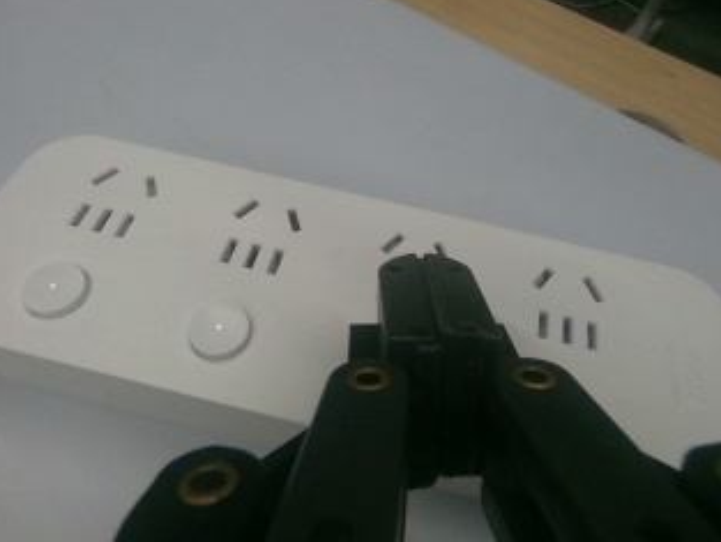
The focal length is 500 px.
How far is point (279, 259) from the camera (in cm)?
13.4
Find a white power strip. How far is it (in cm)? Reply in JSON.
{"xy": [153, 282], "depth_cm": 12.4}
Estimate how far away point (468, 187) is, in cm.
19.1
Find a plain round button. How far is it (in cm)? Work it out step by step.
Location: (56, 287)
Edge pixels: (21, 290), (88, 290)
Apparent size = 88 − 21 = 67 px
Real size ≈ 1.6 cm
Distance from the camera = focal length × real size ÷ apparent size = 500 × 1.6 ÷ 67 = 11.9 cm
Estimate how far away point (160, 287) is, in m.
0.12
